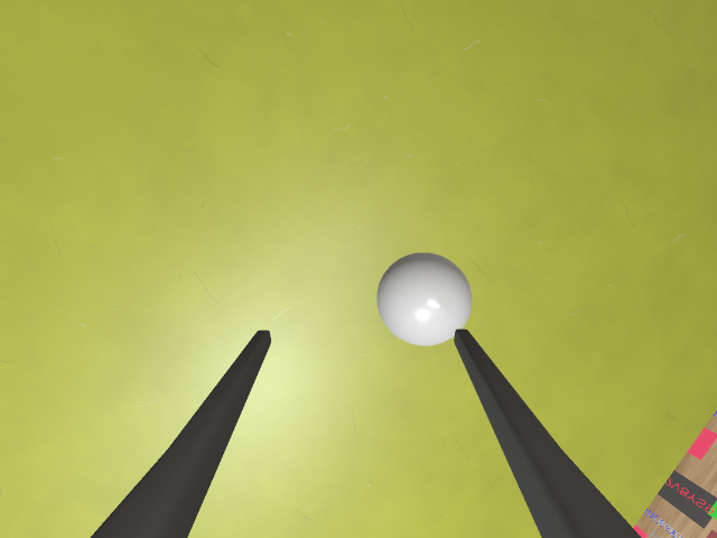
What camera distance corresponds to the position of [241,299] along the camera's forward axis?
8.63 inches

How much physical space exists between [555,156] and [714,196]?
17.3 centimetres

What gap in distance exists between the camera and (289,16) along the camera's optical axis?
0.205 metres

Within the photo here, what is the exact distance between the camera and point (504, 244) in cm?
24.3

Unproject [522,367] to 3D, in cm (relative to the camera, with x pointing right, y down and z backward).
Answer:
(15.1, 9.0, -25.6)

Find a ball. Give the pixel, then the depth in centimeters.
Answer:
(424,298), 17.0 centimeters

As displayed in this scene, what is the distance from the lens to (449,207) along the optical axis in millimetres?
234

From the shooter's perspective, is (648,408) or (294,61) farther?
(648,408)

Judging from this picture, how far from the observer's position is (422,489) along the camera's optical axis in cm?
25.5

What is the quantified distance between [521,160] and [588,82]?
8.9 cm

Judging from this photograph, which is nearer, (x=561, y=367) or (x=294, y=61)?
(x=294, y=61)

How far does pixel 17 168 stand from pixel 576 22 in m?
0.441

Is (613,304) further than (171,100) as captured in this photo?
Yes

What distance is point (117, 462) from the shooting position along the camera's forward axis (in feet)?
0.718

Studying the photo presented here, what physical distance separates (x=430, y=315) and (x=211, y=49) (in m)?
0.241

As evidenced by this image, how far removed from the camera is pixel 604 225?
0.832 ft

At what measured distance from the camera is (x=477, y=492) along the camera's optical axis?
0.861ft

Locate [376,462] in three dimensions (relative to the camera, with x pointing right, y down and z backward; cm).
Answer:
(1.6, 17.1, -24.7)
